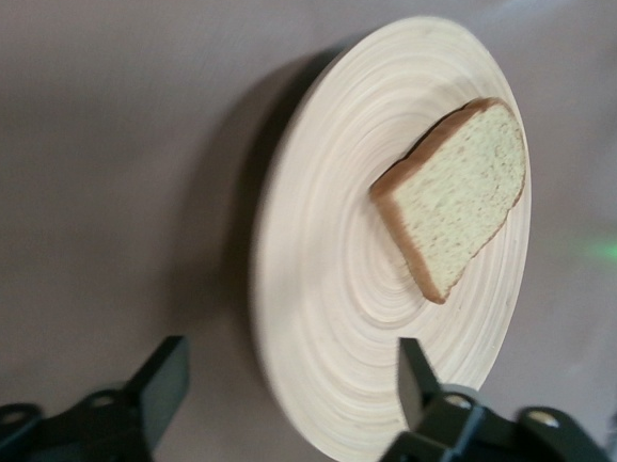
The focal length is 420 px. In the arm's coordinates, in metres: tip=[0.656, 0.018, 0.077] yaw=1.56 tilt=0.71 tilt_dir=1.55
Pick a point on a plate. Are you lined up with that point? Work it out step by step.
Plate: at (337, 297)
Going straight down, the gripper lands at: (201, 314)
Offset right in the picture ≈ 0.089 m
Offset up in the picture ≈ -0.006 m, ignoring height (the point only appears above the landing spot because of the viewpoint)
Picture right, in the arm's axes = (cos(yaw), sin(yaw)) = (cos(1.56), sin(1.56)) = (0.011, 1.000)
Picture up, in the arm's axes = (-sin(yaw), cos(yaw)) = (-1.000, 0.011)
Move = offset right × picture right + offset up × picture up = 0.089 × (0.011, 1.000) + (-0.006) × (-1.000, 0.011) = (0.007, 0.089) m
Target = tip + move = (0.656, 0.018) + (0.007, 0.089) = (0.663, 0.107) m
Distance to move = √(0.007² + 0.089²) = 0.089 m
Lined up (within 0.02 m)? 0.089 ≥ 0.02, so no
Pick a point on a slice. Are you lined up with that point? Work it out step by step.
Slice: at (446, 197)
Going straight down, the gripper lands at: (201, 314)
Offset right in the picture ≈ 0.181 m
Offset up in the picture ≈ 0.055 m
Picture right, in the arm's axes = (cos(yaw), sin(yaw)) = (cos(1.56), sin(1.56)) = (0.011, 1.000)
Picture up, in the arm's axes = (-sin(yaw), cos(yaw)) = (-1.000, 0.011)
Move = offset right × picture right + offset up × picture up = 0.181 × (0.011, 1.000) + 0.055 × (-1.000, 0.011) = (-0.053, 0.182) m
Target = tip + move = (0.656, 0.018) + (-0.053, 0.182) = (0.603, 0.200) m
Distance to move = √((-0.053)² + 0.182²) = 0.190 m
Lined up (within 0.02 m)? 0.190 ≥ 0.02, so no
